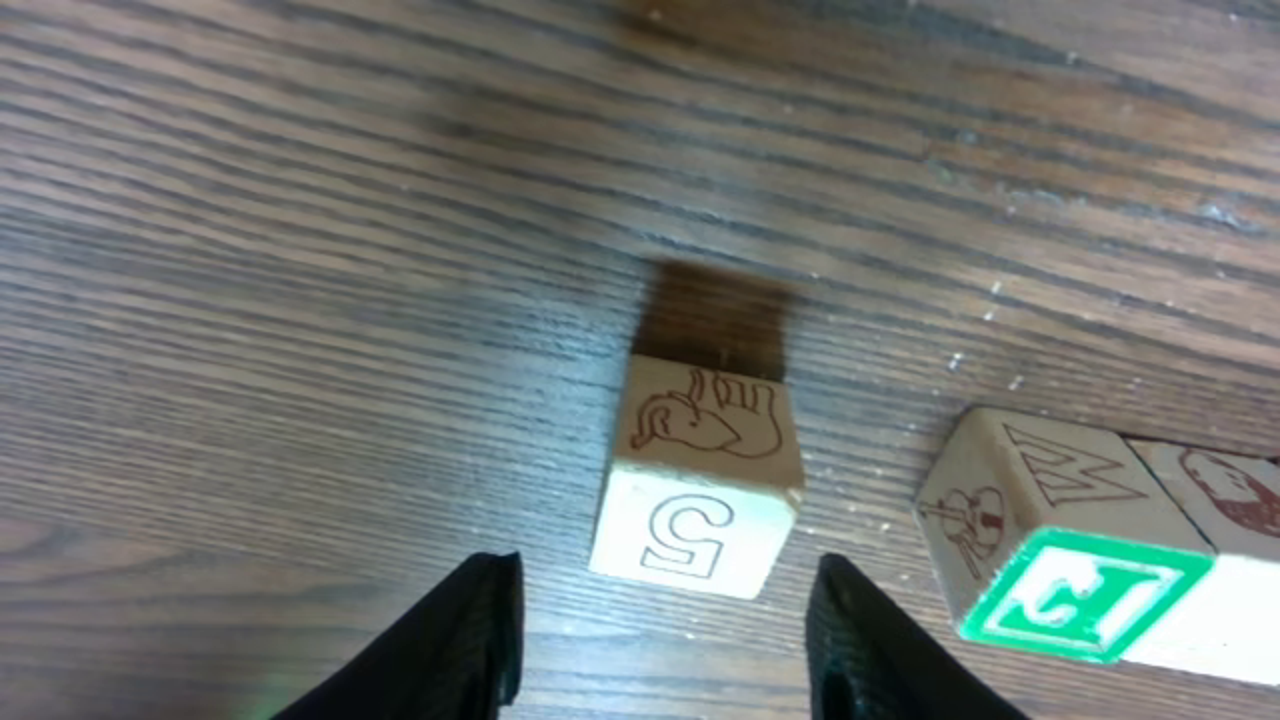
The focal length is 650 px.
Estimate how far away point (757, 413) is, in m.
0.112
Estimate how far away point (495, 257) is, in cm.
11.3
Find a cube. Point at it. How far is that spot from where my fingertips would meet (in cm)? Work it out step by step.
Where the fingertips would meet: at (635, 591), depth ≈ 9.5 cm
Cube: at (705, 483), depth ≈ 9.8 cm
Ahead = object depth - fingertip depth = 9.8 - 9.5 = 0.3 cm
Right of the fingertips ≈ 1.0 cm
Down from the fingertips ≈ -1.5 cm
Distance = √(ahead² + right² + down²) = √(0.3² + 1.0² + (-1.5)²) = 1.8 cm
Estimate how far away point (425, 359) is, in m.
0.126
